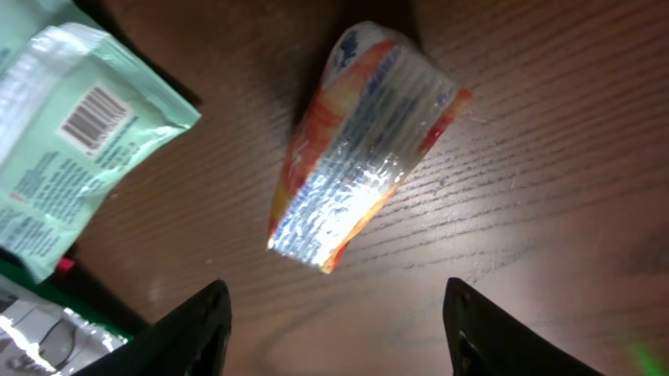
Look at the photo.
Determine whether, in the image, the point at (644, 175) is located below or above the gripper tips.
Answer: Above.
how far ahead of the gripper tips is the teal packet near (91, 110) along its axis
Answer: 0.055 m.
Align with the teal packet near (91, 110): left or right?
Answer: Left.
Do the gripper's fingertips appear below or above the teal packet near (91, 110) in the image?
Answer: Below.
